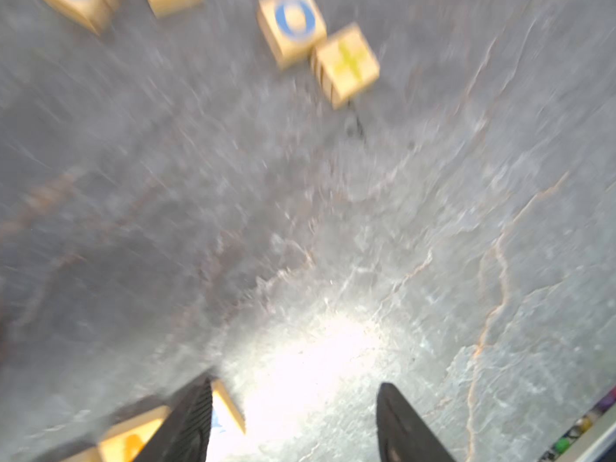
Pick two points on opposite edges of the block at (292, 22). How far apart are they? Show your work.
Real span ≈ 3.3 cm
Edges: (264, 36), (318, 10)
Span in the image = √((318 - 264)² + (36 - 10)²) = 60 px
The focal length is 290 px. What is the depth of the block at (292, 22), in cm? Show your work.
Distance from the camera = focal length × real span / span in the image = 290 × 3.3 / 60 = 15.9 cm
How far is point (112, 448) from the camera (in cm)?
14.2
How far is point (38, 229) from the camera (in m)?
0.153
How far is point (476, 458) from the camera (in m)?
0.188
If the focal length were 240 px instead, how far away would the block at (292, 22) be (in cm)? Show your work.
Distance from the camera = focal length × real span / span in the image = 240 × 3.3 / 60 = 13.2 cm
